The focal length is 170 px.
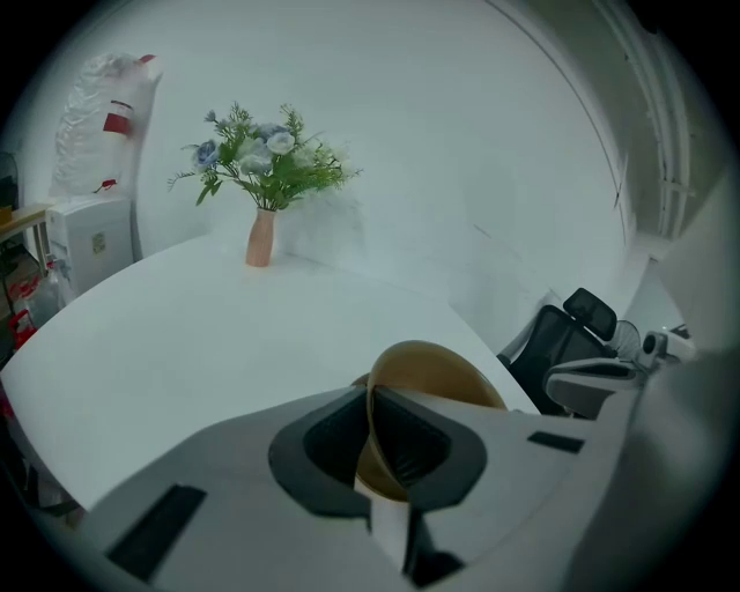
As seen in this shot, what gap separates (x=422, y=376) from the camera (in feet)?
0.46

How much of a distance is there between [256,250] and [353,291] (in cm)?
25.1

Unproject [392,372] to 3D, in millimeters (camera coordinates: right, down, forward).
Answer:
(19, 60, 132)

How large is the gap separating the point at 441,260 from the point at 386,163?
35.7 centimetres

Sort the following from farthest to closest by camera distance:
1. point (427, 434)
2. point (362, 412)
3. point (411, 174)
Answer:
point (411, 174), point (362, 412), point (427, 434)

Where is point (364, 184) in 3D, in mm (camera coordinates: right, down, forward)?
(-11, -316, 436)

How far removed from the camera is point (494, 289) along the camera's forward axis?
0.67 m

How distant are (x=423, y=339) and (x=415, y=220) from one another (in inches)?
14.06

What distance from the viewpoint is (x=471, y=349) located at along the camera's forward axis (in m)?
0.41

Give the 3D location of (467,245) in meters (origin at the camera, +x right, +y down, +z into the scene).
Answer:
(0.353, -0.186, 0.561)

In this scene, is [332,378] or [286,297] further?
[286,297]

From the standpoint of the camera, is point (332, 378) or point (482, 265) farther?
point (482, 265)

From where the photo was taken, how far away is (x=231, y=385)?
14.3 cm

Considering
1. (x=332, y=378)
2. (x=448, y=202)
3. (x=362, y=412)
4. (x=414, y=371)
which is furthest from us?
(x=448, y=202)

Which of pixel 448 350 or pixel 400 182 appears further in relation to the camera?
pixel 400 182

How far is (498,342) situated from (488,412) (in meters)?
1.09

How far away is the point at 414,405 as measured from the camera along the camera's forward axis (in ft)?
0.27

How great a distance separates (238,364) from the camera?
6.51 inches

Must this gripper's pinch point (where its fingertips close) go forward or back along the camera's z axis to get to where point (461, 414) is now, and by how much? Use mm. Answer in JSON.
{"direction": "back", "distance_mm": 45}

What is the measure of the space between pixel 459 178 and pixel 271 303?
61.8cm

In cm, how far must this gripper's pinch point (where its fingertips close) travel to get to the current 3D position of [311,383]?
11.8

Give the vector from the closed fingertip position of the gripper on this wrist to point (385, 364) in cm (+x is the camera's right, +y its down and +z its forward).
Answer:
(0.5, -0.3, 1.6)

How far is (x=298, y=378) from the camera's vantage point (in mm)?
186

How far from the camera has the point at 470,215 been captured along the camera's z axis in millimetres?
509

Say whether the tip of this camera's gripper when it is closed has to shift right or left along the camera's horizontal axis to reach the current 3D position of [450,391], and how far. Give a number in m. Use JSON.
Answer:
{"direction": "right", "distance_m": 0.064}

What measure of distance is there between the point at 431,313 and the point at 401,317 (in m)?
0.15

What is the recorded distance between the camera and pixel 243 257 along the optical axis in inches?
14.95
